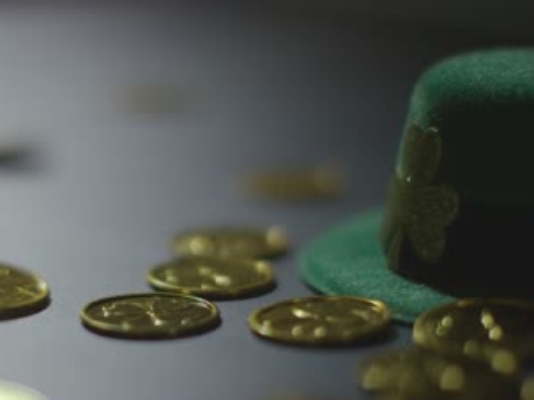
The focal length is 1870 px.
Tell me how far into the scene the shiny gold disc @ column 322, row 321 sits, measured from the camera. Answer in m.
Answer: Approximately 0.472 metres.
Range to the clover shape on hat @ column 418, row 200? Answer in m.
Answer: Approximately 0.483 metres.
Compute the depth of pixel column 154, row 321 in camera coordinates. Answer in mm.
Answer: Approximately 477 millimetres.
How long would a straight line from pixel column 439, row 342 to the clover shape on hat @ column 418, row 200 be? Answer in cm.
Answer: Approximately 4.8 centimetres.
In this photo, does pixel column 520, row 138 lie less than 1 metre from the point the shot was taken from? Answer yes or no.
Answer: Yes.
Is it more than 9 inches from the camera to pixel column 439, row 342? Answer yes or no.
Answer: Yes.
